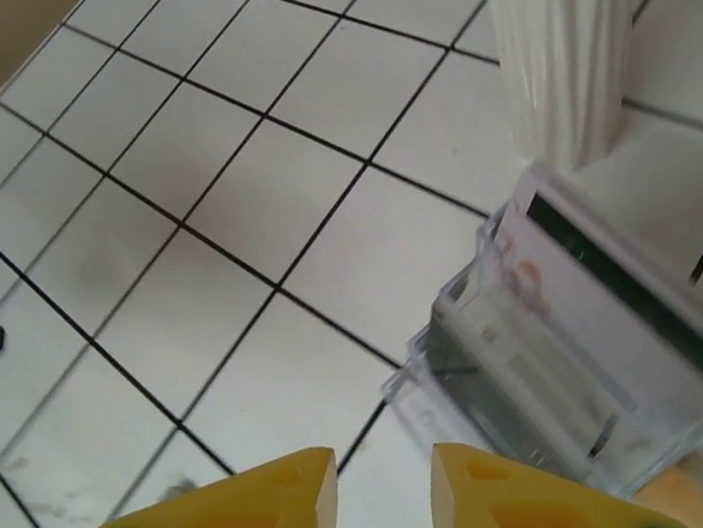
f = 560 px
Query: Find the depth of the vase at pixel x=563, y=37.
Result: 22.2 centimeters.
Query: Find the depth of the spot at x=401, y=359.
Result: 30.3 centimeters.
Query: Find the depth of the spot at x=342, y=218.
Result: 35.3 centimeters.
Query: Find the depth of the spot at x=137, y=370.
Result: 36.1 centimeters.
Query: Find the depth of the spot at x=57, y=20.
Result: 57.1 centimeters.
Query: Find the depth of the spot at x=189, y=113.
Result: 44.4 centimeters.
